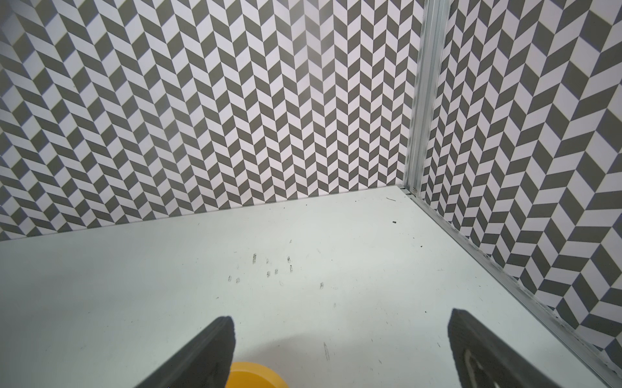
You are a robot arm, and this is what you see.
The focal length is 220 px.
Along the direction of approach, how far does the thin metal strip at 532,303 lie ahead of the tips?
A. 12.8cm
B. 23.0cm
A.
Is the gripper to the left of the thin metal strip at 532,303 in the image?
A. No
B. Yes
B.
